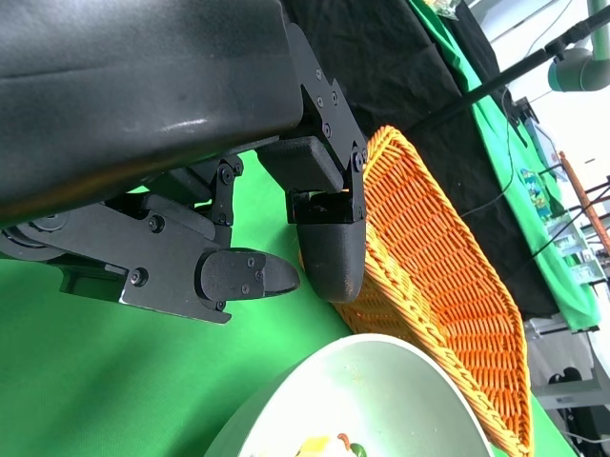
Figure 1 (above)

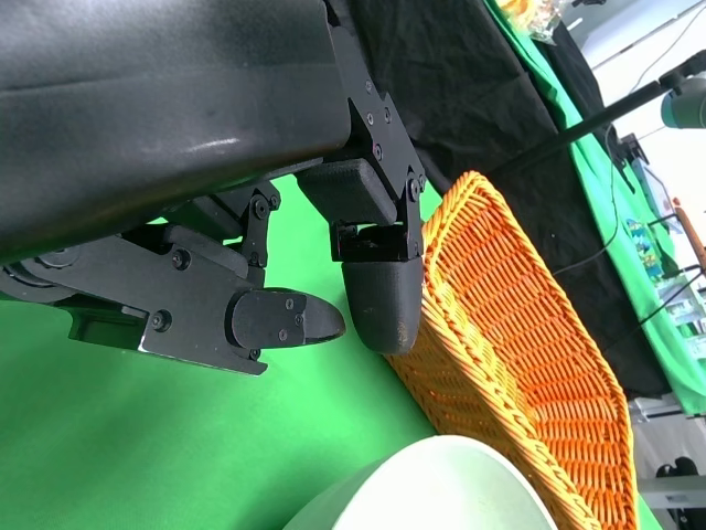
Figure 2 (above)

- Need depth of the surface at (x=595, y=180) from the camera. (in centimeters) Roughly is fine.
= 79
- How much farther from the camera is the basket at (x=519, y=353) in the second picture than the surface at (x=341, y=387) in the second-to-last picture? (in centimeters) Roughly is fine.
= 18
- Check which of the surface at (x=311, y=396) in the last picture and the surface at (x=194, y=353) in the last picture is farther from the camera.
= surface at (x=311, y=396) in the last picture
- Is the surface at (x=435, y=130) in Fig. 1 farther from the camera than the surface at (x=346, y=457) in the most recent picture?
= Yep
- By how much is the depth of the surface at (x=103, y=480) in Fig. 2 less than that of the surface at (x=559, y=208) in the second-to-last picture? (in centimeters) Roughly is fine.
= 75
